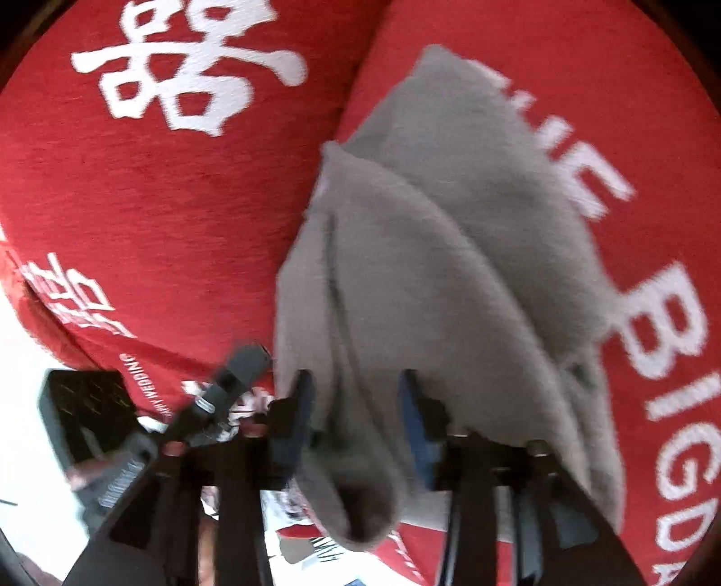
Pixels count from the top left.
the spot at (335, 98) distance from lens	16.3 centimeters
the spot at (172, 256) depth from viewpoint	23.3 centimeters
camera-to-spot at (202, 379) distance	55.4 centimeters
sensor-to-spot at (147, 273) distance	24.6 centimeters
further back: the spot at (200, 307) or the spot at (148, 247)	The spot at (200, 307)
the spot at (213, 258) depth value	24.9 centimeters
the spot at (200, 307) to the spot at (202, 379) dist	33.1 centimeters
